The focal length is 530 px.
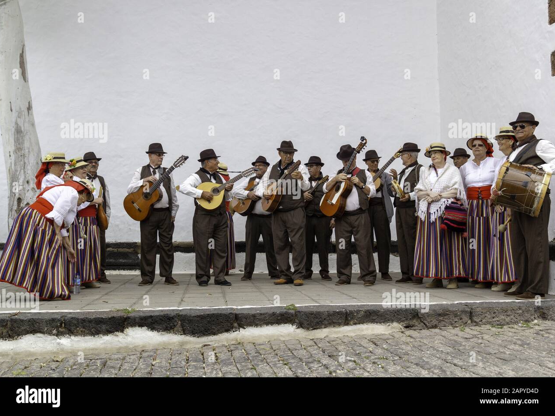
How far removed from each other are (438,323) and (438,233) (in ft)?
6.39

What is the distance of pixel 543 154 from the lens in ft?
18.5

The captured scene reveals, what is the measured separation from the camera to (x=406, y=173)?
786 centimetres

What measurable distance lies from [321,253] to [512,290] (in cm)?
340

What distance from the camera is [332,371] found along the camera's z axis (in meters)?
3.77

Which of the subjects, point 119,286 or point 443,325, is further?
point 119,286

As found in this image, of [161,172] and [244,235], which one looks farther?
[244,235]

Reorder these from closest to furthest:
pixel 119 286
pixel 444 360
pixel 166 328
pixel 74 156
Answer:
1. pixel 444 360
2. pixel 166 328
3. pixel 119 286
4. pixel 74 156

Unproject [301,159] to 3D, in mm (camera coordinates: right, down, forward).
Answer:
(472, -949, 10188)

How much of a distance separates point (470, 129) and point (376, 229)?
2.65 m

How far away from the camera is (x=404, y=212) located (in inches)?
303

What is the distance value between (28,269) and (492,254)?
5.47m

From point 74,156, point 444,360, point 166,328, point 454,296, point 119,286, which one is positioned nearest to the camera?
point 444,360

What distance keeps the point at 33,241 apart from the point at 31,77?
5.09m

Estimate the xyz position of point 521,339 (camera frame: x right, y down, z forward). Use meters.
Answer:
(2.12, 1.14, 4.56)

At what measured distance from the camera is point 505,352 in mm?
4137

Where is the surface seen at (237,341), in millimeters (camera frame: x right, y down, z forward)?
(-365, 1220, 4789)

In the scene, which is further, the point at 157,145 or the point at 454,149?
the point at 454,149

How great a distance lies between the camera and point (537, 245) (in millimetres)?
5685

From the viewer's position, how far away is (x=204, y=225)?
7457 mm

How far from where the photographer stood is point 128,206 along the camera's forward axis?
24.9ft

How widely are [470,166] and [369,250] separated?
178 cm

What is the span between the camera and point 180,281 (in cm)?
813
